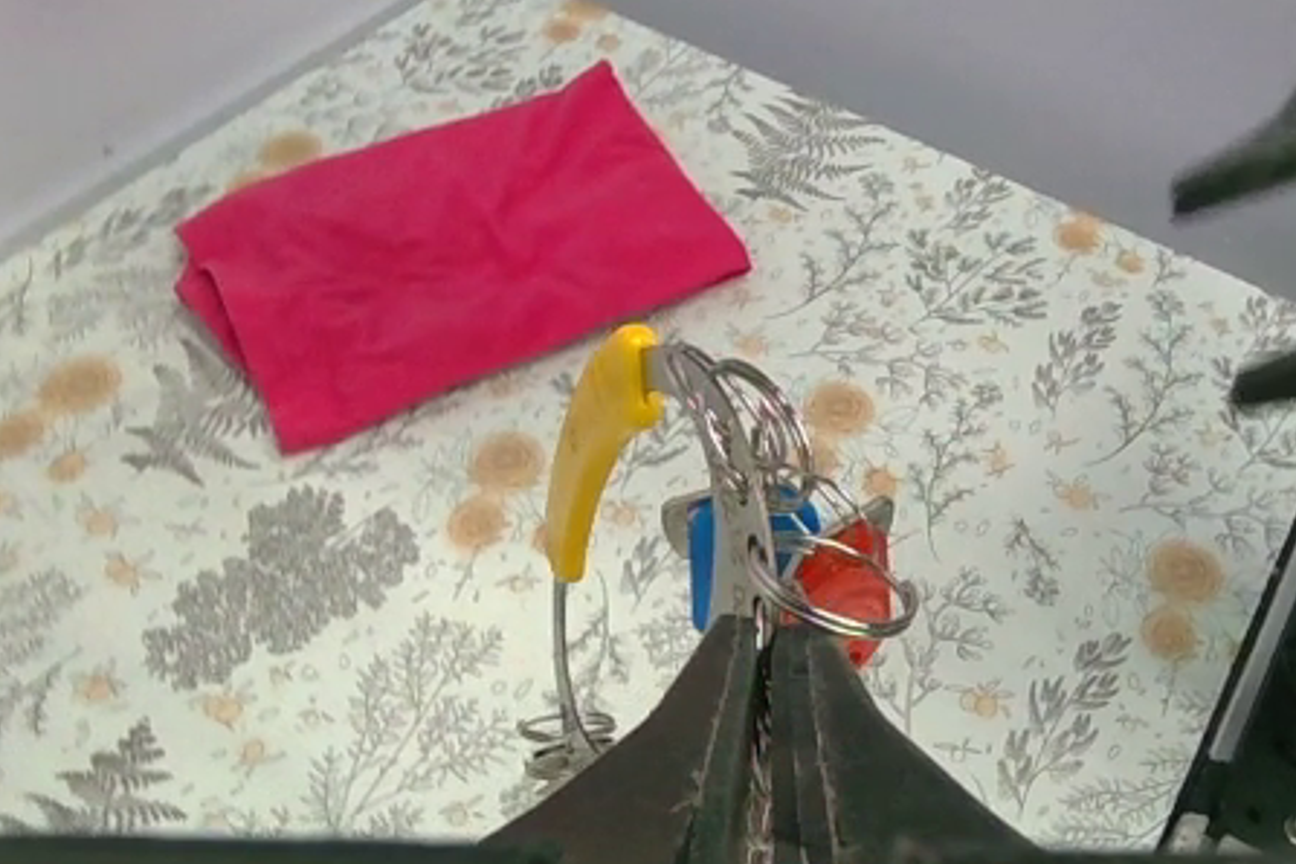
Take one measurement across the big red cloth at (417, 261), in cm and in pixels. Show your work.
Actual span ~ 29.3 cm
Edges: (220, 343), (670, 157)
Span in the image = sqrt((670 - 220)**2 + (343 - 157)**2) = 487 px
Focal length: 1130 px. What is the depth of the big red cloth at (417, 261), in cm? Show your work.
Distance from the camera = focal length * actual span / span in the image = 1130 * 29.3 / 487 = 68.0 cm
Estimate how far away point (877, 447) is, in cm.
61.2
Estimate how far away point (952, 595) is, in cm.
56.0
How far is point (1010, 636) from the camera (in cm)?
54.9
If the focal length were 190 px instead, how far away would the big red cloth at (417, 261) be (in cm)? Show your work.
Distance from the camera = focal length * actual span / span in the image = 190 * 29.3 / 487 = 11.4 cm
